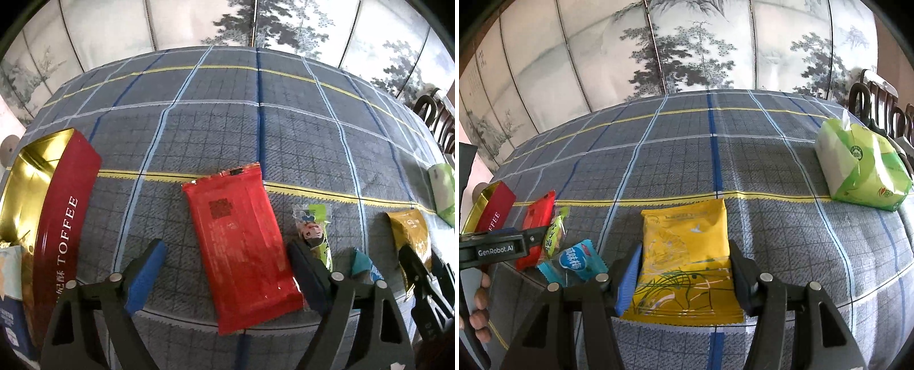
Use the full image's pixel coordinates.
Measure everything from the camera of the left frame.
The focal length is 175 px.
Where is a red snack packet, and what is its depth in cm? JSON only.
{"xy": [236, 222], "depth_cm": 11.3}
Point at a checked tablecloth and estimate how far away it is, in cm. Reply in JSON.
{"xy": [256, 128], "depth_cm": 16.7}
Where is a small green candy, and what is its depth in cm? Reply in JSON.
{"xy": [315, 228], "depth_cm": 10.7}
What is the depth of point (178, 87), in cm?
20.5
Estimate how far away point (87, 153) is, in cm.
12.6
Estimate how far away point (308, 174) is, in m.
0.145
